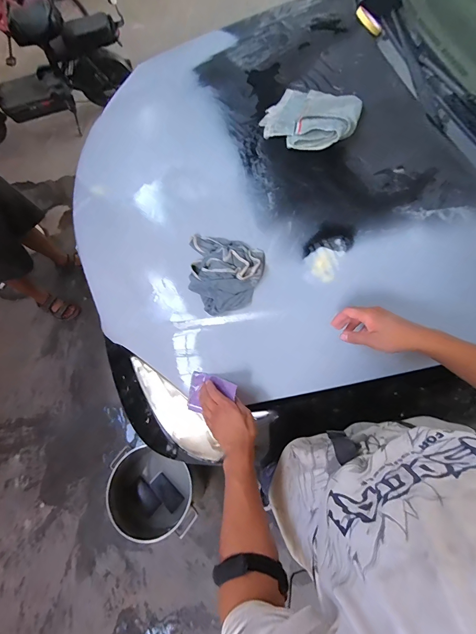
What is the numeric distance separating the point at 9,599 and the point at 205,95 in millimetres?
1991

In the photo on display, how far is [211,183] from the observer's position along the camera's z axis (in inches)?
33.49

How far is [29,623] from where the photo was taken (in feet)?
4.065

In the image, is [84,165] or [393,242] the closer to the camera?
[393,242]

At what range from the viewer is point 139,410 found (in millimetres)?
1009

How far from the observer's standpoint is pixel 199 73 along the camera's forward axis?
1.040 meters

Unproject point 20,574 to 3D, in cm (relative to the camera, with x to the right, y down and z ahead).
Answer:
(-88.7, 104.9, 130.4)

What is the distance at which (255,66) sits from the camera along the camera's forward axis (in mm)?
996

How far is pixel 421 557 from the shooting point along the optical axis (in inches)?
7.94

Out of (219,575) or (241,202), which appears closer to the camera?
(219,575)

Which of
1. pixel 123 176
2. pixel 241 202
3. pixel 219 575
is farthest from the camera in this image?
pixel 123 176

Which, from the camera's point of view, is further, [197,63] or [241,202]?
[197,63]

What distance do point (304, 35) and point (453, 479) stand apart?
1.285 m

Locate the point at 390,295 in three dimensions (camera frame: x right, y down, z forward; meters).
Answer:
(0.327, -0.047, 0.686)

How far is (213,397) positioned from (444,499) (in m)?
0.433

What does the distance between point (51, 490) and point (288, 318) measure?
140.4cm

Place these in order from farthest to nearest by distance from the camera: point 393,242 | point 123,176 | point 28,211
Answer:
point 28,211 → point 123,176 → point 393,242

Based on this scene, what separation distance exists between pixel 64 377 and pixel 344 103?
1.688m

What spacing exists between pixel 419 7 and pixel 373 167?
741 millimetres

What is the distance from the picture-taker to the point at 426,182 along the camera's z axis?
0.725 m

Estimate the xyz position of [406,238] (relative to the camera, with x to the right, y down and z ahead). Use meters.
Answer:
(0.370, -0.173, 0.704)

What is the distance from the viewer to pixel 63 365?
1.667 metres

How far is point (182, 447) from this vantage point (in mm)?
888
